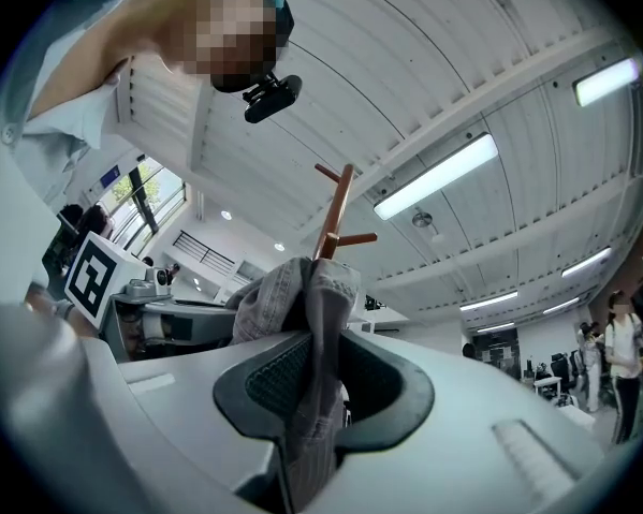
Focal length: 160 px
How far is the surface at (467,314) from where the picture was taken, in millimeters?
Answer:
3717
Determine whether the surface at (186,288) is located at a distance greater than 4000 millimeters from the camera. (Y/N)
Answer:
Y
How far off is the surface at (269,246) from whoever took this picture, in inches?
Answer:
193.9
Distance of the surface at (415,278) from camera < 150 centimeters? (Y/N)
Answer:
N
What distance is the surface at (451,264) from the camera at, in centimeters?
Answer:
218.7
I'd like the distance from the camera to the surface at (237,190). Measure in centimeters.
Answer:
226.5
